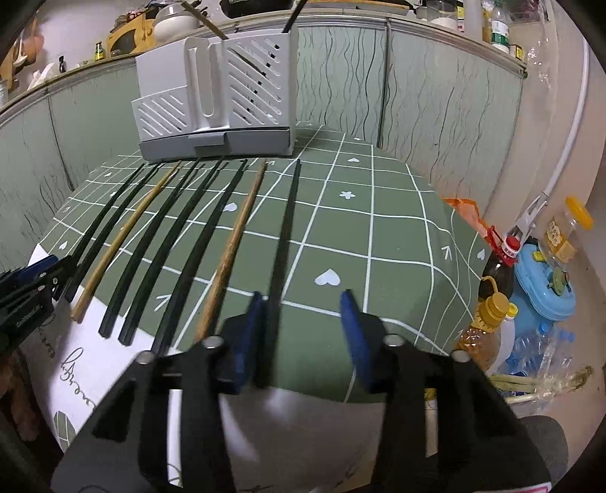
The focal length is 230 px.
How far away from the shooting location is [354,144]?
1.102 feet

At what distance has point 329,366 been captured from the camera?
102mm

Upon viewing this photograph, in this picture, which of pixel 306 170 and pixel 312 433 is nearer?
pixel 312 433

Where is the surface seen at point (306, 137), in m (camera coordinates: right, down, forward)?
(0.009, -0.172, 0.355)

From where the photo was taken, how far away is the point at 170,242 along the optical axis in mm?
165

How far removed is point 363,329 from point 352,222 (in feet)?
0.364

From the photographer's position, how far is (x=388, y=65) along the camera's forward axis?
1.485 feet

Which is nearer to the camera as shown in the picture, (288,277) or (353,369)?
(353,369)

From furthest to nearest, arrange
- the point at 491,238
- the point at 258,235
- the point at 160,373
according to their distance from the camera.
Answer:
the point at 491,238 > the point at 258,235 > the point at 160,373

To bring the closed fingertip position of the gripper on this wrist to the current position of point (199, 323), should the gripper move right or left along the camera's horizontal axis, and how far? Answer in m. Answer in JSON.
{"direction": "left", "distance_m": 0.059}

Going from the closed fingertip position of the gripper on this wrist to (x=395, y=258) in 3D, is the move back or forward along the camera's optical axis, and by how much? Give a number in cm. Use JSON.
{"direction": "forward", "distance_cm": 2.7}

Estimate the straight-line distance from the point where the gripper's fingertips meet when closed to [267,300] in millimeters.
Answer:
21

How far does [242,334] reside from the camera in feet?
0.275

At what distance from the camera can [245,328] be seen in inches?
3.46

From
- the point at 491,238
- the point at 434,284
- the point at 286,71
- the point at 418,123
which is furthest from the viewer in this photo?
the point at 418,123

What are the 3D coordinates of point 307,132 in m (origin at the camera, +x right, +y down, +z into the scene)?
(0.012, -0.191, 0.375)

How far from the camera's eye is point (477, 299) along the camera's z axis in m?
0.206

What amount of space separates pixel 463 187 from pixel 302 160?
616mm

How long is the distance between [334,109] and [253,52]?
45.5 cm

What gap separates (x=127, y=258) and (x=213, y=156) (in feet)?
0.638

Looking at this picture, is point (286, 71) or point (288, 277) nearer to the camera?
point (288, 277)

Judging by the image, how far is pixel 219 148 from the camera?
27.3 cm

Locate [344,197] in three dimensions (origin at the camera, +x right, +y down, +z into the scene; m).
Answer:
(0.041, -0.041, 0.211)

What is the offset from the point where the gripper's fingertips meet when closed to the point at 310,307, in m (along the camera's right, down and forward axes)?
(0.004, 0.000, -0.001)

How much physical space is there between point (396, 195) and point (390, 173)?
0.174 ft

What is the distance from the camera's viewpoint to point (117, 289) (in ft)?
0.421

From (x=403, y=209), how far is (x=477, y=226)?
1.675 ft
